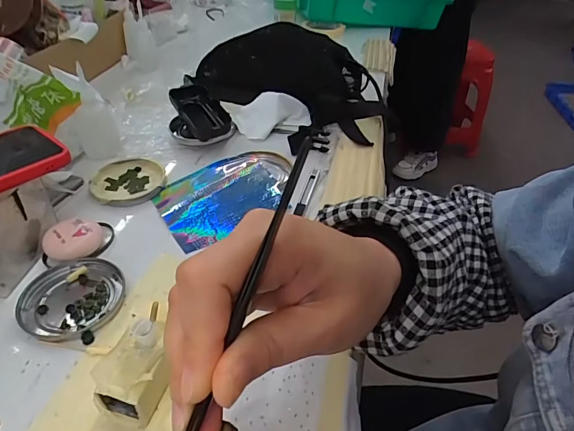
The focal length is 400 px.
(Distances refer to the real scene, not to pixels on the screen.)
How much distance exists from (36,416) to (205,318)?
212 millimetres

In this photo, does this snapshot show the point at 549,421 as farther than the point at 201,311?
Yes

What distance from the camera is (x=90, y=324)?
31.0 cm

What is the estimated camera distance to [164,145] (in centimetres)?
51.3

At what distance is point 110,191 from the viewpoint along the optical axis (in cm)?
44.3

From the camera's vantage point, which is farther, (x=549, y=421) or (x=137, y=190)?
(x=137, y=190)

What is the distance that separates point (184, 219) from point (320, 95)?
0.279m

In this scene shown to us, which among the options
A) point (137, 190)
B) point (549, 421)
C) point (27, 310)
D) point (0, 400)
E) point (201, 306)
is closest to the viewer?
point (201, 306)

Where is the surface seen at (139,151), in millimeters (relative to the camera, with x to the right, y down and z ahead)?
(-187, -81, 504)

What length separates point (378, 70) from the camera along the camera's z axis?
744 mm

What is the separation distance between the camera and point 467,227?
310 mm

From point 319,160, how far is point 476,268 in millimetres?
249

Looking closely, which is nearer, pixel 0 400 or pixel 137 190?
pixel 0 400

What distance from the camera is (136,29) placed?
0.718 meters

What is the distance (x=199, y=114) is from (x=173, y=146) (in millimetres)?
66

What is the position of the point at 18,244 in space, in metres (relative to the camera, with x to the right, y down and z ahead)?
(-0.235, 0.026, 0.348)

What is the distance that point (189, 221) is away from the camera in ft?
1.330

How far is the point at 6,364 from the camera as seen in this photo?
0.287 m

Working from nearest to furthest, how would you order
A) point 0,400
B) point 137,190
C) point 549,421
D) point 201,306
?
point 201,306
point 549,421
point 0,400
point 137,190

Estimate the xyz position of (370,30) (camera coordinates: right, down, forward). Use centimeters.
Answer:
(20.8, -46.1, 99.1)

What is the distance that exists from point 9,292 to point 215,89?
0.409 m

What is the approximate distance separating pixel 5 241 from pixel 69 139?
0.601 feet

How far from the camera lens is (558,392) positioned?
0.222m
